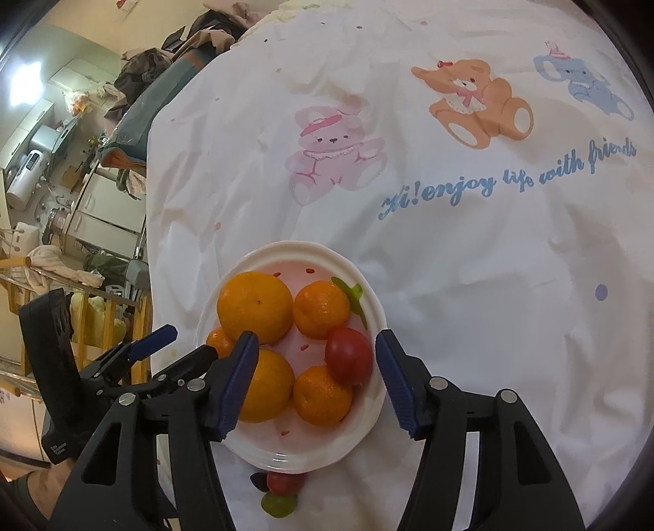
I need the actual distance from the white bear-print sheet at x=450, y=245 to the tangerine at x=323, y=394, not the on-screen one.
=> 5.1 inches
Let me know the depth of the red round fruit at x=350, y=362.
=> 5.9 inches
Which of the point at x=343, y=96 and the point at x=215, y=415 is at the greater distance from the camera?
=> The point at x=343, y=96
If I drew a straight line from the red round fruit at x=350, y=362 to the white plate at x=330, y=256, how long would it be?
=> 3.3 inches
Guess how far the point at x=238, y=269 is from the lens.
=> 9.5 inches
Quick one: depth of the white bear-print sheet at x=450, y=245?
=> 5.9 inches
